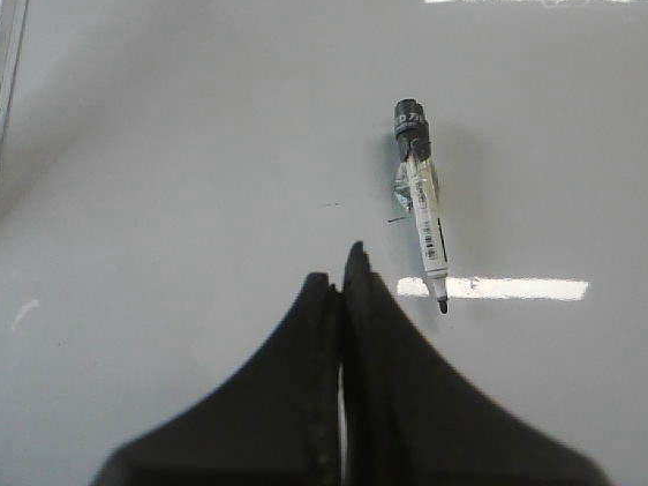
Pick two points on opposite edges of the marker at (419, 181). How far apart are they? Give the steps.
Real span ≈ 12.9 cm
Edge pixels: (407, 99), (437, 301)
Span in pixels = √((437 - 407)² + (301 - 99)²) = 204 px
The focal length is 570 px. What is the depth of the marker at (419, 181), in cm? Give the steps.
Depth = focal length × real span / span in pixels = 570 × 12.9 / 204 = 36.0 cm
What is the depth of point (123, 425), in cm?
34.8
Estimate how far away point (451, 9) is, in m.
0.41
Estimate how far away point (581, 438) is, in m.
0.35
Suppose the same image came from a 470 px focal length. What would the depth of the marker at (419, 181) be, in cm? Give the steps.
Depth = focal length × real span / span in pixels = 470 × 12.9 / 204 = 29.7 cm
